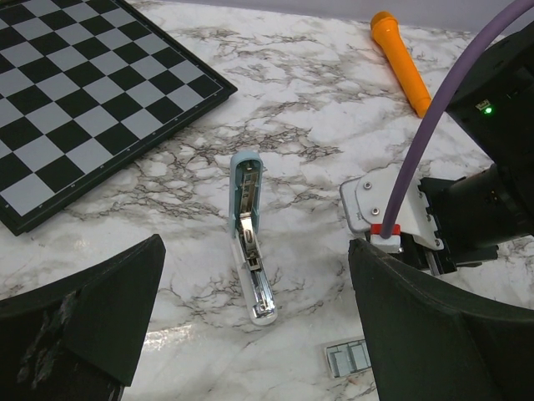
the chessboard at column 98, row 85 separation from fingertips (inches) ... 14.8
